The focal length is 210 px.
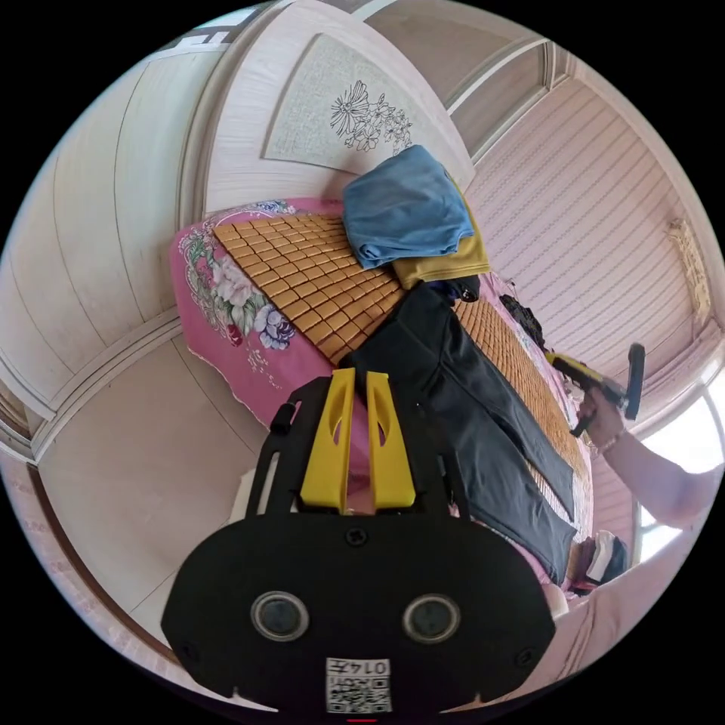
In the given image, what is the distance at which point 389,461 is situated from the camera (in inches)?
2.85

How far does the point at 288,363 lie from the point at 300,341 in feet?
0.128

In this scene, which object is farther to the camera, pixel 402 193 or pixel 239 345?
pixel 402 193

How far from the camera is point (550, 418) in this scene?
79.2 cm

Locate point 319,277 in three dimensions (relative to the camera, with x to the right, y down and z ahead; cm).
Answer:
(-9.0, -18.2, 39.4)

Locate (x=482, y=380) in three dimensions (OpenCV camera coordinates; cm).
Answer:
(30.0, 2.7, 49.8)

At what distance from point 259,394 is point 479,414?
0.486 meters

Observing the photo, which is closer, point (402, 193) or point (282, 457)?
point (282, 457)

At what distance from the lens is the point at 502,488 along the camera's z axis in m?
0.364

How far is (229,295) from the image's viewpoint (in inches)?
12.45

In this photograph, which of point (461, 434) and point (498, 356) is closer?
point (461, 434)

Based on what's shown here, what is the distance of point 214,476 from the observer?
1.920ft

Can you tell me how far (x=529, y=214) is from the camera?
135.7cm

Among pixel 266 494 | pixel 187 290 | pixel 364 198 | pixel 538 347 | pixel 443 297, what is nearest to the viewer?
pixel 266 494

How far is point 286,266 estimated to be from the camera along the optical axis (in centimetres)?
36.3

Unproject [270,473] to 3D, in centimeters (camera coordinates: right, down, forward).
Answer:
(-3.5, 3.8, 6.9)

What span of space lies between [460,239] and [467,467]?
54.3 cm

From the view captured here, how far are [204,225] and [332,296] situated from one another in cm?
35.5

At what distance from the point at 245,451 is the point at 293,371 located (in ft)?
1.929

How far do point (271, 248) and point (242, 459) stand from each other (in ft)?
2.309

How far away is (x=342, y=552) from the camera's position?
0.042 meters

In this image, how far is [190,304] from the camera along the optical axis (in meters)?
0.408

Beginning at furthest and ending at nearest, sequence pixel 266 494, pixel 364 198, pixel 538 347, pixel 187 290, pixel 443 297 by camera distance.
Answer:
pixel 538 347 → pixel 443 297 → pixel 364 198 → pixel 187 290 → pixel 266 494
